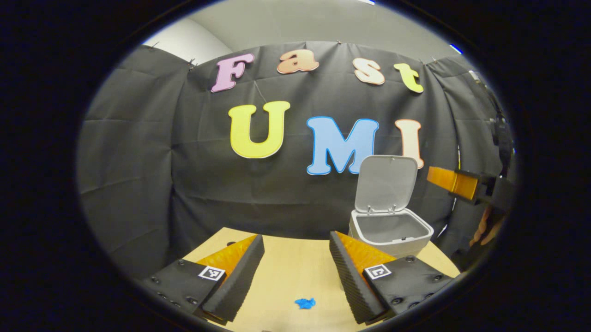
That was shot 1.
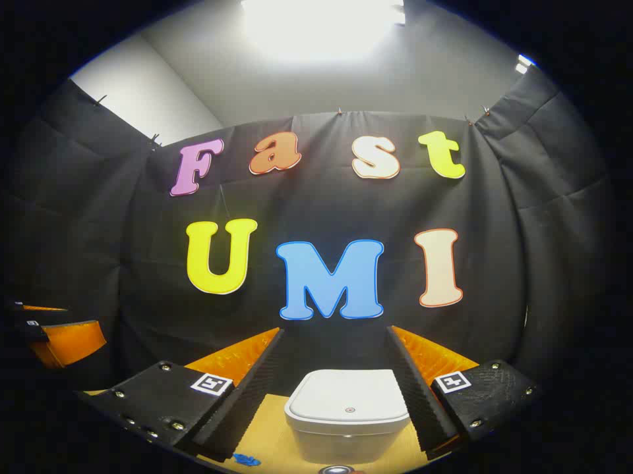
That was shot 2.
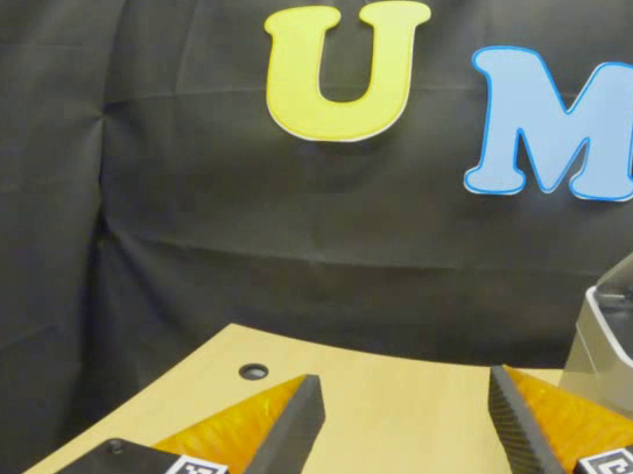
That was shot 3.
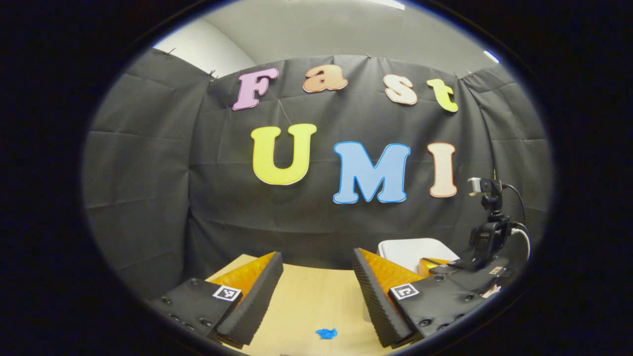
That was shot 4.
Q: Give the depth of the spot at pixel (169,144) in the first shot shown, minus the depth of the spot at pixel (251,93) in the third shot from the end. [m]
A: -0.620 m
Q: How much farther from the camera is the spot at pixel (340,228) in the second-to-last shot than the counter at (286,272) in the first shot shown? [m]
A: 0.301 m
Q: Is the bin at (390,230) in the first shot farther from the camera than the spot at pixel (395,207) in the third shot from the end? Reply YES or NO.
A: NO
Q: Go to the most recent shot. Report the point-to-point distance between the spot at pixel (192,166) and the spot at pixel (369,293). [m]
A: 1.119 m
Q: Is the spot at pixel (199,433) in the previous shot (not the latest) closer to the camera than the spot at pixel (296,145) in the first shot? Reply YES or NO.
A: YES
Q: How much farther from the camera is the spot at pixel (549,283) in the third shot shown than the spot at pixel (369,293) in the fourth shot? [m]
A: 0.561 m
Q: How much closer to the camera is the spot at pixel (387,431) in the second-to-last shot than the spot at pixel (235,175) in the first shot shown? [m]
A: 0.265 m
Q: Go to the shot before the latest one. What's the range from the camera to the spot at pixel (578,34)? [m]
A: 0.492 m
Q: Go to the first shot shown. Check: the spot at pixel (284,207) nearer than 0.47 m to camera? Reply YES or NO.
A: NO
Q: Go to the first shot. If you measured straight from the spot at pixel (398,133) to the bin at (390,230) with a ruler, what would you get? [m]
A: 0.581 m
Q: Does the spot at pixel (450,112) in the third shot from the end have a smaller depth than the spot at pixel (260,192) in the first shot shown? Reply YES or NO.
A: NO
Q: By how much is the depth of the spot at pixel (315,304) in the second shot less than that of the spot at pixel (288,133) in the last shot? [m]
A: 0.108 m
